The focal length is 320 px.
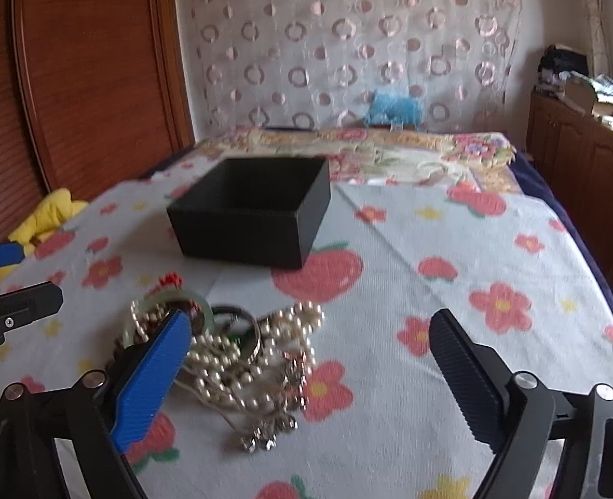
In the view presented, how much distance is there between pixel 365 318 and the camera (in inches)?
8.87

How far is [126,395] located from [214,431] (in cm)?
12.1

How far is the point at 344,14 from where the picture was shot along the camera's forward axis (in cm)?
159.6

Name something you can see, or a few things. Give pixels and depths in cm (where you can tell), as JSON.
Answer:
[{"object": "wooden wardrobe", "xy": [52, 59]}, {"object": "pearl string", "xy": [255, 360]}, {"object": "cloth", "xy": [407, 414], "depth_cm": 16.1}]

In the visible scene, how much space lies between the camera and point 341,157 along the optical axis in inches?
48.22

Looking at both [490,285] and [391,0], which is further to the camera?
[391,0]

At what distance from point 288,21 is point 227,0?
48.2cm

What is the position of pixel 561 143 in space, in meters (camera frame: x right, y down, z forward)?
(1.422, -0.557, 1.282)

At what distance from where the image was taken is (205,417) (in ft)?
0.555

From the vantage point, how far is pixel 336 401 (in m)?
0.175

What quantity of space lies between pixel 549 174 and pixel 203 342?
201.7 centimetres

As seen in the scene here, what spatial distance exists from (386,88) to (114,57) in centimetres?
161.8

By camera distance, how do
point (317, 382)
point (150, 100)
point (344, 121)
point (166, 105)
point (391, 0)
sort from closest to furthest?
point (317, 382) < point (150, 100) < point (166, 105) < point (391, 0) < point (344, 121)

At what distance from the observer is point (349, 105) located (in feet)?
6.435

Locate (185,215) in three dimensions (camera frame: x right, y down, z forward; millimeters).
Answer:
(-107, -28, 268)

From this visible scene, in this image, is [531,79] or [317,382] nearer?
[317,382]

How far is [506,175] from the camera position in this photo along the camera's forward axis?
0.986 metres

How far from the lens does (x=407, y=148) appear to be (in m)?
1.224
